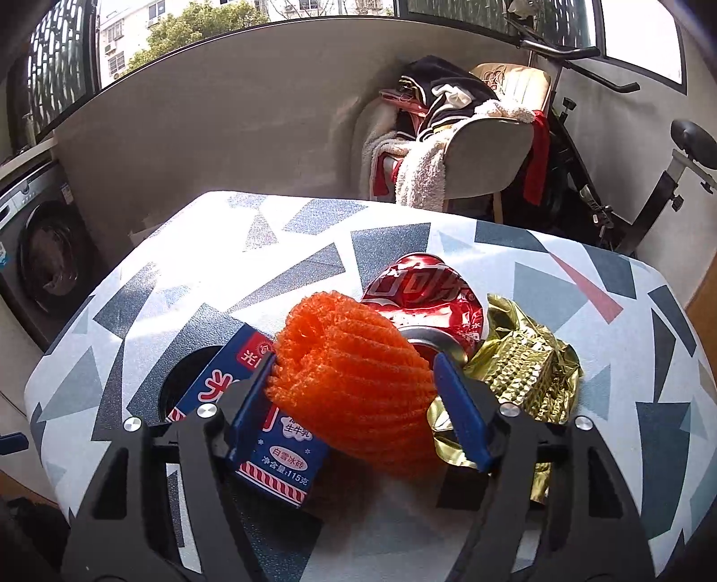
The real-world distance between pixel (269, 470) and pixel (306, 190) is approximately 113.0 cm.
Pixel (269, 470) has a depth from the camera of 11.1 cm.
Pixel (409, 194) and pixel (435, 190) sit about 6.6 cm from each other.
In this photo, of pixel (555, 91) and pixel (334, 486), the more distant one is pixel (555, 91).
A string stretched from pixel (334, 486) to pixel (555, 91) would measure 123.7 cm.
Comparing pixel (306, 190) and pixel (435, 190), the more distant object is pixel (306, 190).
